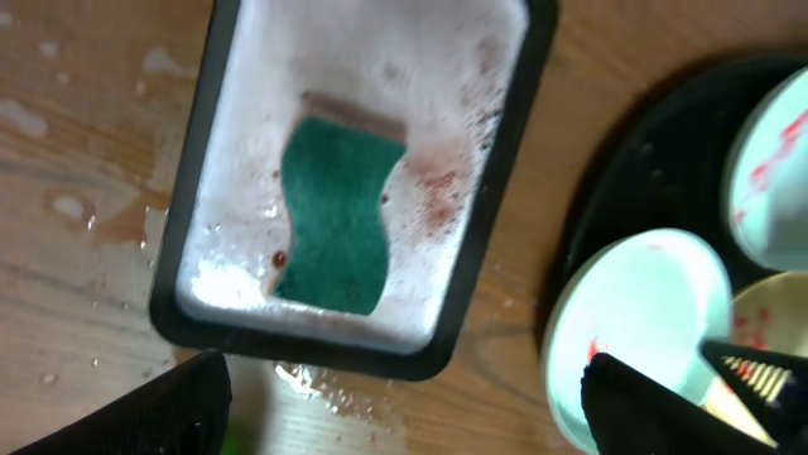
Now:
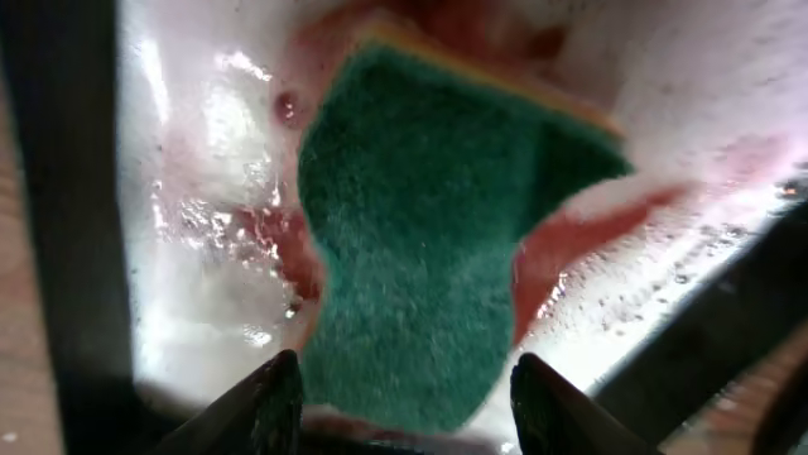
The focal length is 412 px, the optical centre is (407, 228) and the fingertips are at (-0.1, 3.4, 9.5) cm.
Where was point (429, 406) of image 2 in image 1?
[351, 293]
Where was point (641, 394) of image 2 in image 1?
[459, 282]
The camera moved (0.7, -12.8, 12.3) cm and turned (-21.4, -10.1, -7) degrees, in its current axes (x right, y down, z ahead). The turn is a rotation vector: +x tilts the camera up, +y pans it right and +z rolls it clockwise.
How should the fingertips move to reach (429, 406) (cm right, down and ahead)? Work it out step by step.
Same point in image 1: (351, 293)
Lens distortion: small
Corrected for the turn = (351, 293) rotated by (21.4, 10.1, 7) degrees = (426, 134)
Parallax in y = 134 - 406 = -272 px
Pixels from centre = 134 - 228 = -94 px
Depth = (focal length * move down - pixels from centre * move ahead) / parallax = (412 * (-12.8) - (-94) * 12.3) / (-272) = (-5273.6 - (-1156.2)) / (-272) = -4117.4 / (-272) = 15.1 cm
Right of the camera = (x - centre x) * depth / focal length = (429 - 407) * 15.1 / 412 = 0.8 cm
Down from the camera = (y - centre y) * depth / focal length = (406 - 228) * 15.1 / 412 = 6.5 cm
From the fingertips = (right, down, depth) - fingertips = (0.8, 6.5, 15.1) - (-0.1, 3.4, 9.5) = (0.9, 3.1, 5.6) cm
Is that point where the fingertips would close? no
